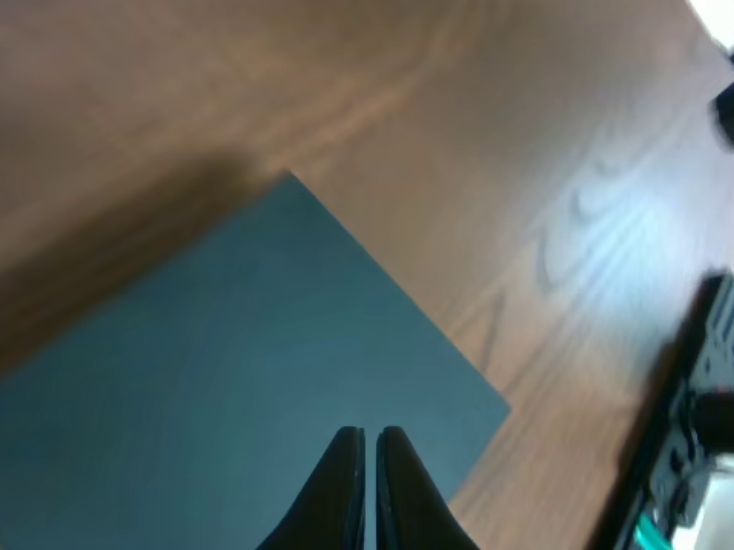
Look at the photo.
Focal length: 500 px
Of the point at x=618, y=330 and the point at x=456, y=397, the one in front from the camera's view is the point at x=456, y=397.
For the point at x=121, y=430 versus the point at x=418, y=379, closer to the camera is the point at x=121, y=430.
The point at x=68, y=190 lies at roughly 296 millimeters from the camera.
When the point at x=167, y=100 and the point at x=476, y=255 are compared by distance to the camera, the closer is the point at x=167, y=100.
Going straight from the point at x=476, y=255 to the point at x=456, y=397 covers 175 millimeters.
